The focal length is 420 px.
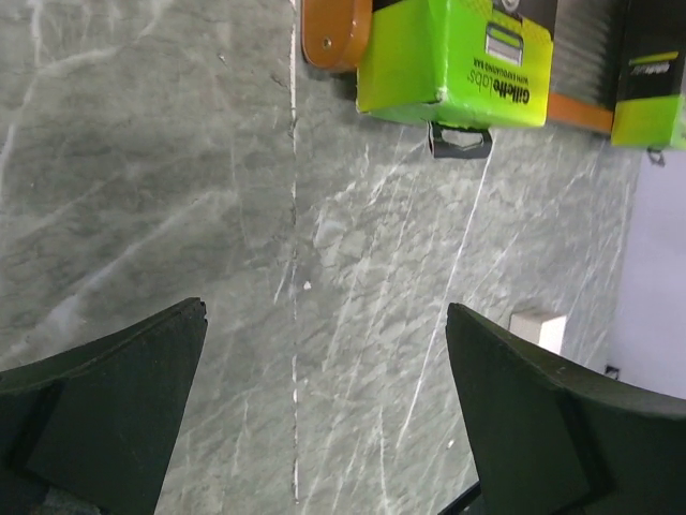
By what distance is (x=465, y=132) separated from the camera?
0.746 ft

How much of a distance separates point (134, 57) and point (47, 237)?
80 millimetres

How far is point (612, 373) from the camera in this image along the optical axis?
2.320 ft

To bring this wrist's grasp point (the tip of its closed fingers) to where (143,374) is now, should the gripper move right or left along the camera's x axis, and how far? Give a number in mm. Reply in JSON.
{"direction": "left", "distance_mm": 43}

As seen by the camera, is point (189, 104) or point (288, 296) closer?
point (189, 104)

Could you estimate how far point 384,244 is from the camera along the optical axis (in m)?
0.28

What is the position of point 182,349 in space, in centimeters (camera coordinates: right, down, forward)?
(-4.9, 2.7, 12.8)

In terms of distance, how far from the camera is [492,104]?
0.656 feet

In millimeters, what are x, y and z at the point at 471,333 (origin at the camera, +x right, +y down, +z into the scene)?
(37, 21, 121)

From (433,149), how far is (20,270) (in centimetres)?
18.6

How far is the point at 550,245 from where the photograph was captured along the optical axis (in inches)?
17.72

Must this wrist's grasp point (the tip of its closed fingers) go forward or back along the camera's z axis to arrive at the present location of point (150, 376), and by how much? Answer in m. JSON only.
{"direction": "back", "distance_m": 0.042}

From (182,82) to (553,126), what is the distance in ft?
1.19

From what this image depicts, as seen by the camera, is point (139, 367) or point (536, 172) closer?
point (139, 367)

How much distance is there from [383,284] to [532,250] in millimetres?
216

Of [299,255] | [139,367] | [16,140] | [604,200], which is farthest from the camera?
[604,200]

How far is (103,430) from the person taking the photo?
8.7 centimetres

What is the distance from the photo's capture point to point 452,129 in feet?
0.72

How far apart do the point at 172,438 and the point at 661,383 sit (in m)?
0.80

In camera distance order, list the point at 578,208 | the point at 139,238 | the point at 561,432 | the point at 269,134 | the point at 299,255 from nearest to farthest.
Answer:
the point at 561,432 < the point at 139,238 < the point at 269,134 < the point at 299,255 < the point at 578,208

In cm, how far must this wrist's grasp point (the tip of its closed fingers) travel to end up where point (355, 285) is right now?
12.5

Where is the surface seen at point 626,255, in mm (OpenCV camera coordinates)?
(457, -7, 666)

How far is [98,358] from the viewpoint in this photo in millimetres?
89

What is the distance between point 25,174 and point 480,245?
1.036ft

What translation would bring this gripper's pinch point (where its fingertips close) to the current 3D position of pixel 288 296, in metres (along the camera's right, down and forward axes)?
(-0.024, 0.003, 0.091)

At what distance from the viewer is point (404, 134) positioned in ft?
0.91
